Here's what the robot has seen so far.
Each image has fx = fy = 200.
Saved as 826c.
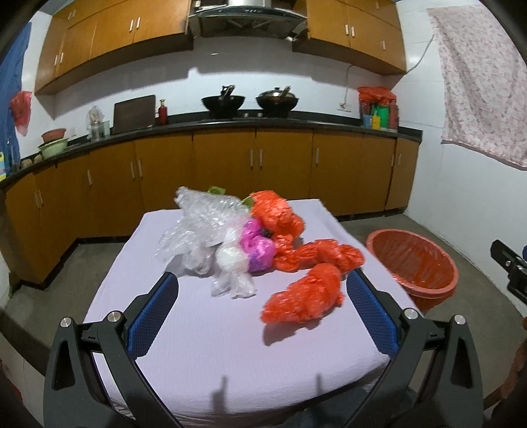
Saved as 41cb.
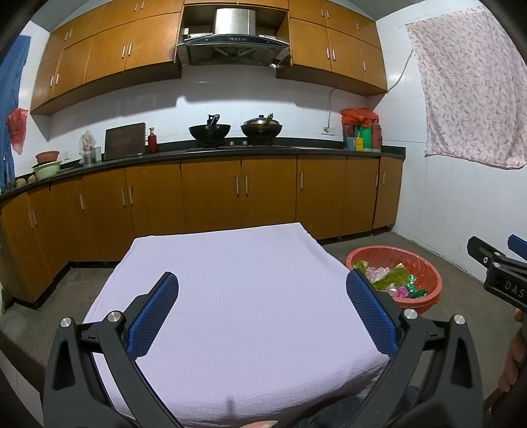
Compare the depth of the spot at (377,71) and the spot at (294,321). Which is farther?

the spot at (377,71)

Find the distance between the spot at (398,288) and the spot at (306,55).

~6 feet

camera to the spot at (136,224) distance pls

~4 feet

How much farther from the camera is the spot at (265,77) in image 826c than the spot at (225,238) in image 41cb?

3 feet

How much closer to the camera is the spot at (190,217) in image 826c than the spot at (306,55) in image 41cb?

3 feet

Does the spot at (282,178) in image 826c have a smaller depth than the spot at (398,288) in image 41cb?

no

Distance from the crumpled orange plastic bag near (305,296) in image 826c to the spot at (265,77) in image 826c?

~6 feet

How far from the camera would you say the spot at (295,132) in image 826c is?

~4 feet

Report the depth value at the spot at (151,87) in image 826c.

~4 feet

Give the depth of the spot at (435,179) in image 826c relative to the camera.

~4 feet

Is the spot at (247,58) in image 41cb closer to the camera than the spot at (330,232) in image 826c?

no

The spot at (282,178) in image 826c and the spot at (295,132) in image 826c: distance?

~1 foot

